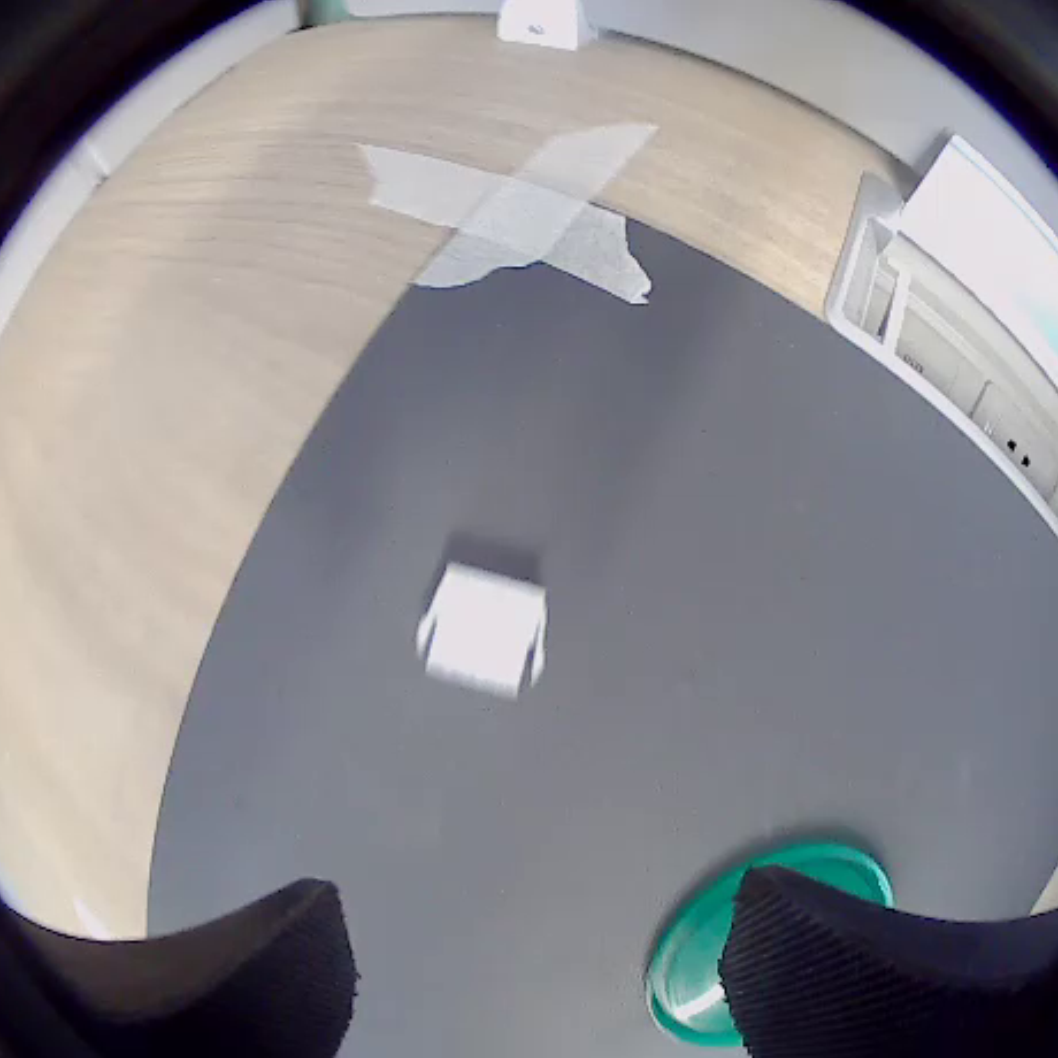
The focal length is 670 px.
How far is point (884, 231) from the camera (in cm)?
18.4
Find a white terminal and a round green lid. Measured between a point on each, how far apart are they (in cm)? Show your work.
White terminal: pixel (484, 629), depth ≈ 15.8 cm
Round green lid: pixel (681, 980), depth ≈ 15.2 cm
Offset in the image plane ≈ 12.5 cm
Depth offset = 15.8 − 15.2 = 0.6 cm
Straight-line distance = √(offset in the image plane² + depth offset²) = √(12.5² + 0.6²) = 12.5 cm
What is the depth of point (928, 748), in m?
0.16
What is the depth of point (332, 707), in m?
0.16
